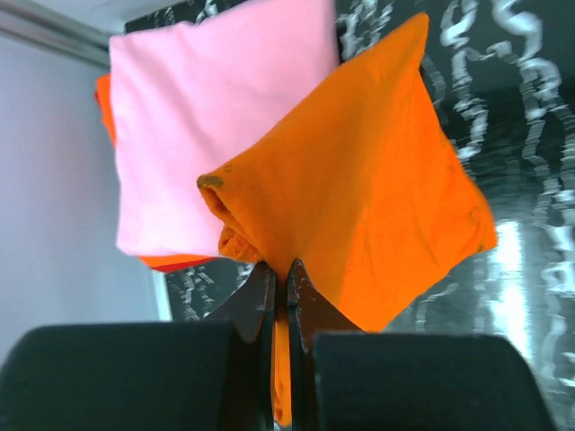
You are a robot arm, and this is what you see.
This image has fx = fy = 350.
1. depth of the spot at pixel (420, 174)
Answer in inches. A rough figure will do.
Depth: 10 in.
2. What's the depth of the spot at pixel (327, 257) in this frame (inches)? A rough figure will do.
Around 6 in.
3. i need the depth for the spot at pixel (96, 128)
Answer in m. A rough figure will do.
0.41 m or so.
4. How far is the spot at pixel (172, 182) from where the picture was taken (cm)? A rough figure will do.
32 cm or so.
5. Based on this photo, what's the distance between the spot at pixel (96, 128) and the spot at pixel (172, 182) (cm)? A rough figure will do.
My estimate is 17 cm.
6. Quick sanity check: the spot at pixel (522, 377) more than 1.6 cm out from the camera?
yes
